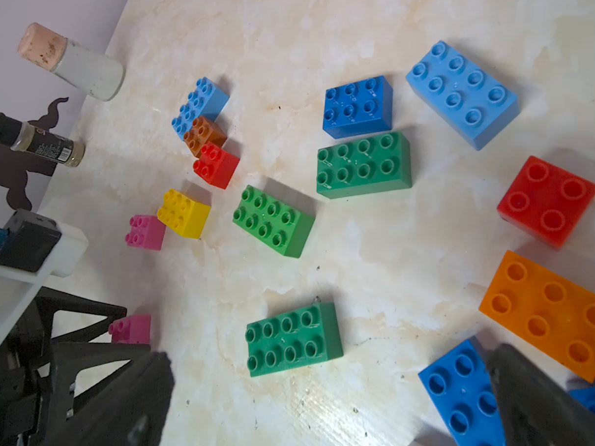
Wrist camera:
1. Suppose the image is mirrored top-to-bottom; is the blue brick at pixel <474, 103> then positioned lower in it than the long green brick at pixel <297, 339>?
yes
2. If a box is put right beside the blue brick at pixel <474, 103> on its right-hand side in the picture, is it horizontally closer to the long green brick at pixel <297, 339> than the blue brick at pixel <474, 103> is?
no
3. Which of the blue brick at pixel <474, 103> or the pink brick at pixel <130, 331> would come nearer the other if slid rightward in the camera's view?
the pink brick
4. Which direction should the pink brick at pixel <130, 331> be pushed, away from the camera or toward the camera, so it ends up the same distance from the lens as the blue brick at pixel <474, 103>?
toward the camera
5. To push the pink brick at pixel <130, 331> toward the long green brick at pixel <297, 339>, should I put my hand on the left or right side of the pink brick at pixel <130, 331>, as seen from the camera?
left
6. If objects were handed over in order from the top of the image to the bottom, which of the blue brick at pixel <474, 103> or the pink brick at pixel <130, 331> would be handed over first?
the blue brick
